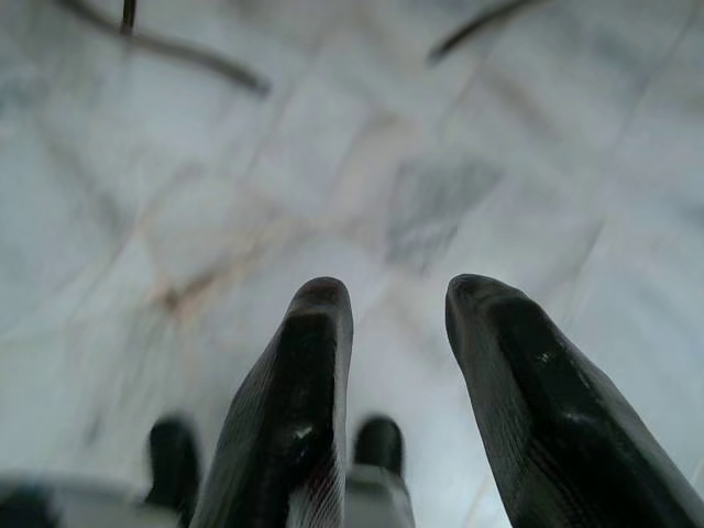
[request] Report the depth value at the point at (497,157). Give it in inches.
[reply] Looks like 31.3 in.
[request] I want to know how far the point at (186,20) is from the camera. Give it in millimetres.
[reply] Estimated at 897 mm.
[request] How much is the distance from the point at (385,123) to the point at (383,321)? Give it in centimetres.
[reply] Looks like 36.7 cm.
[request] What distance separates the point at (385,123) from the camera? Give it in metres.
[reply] 0.817 m, roughly.
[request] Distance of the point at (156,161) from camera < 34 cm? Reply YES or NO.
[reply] NO
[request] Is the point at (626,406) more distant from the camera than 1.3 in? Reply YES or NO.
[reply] YES
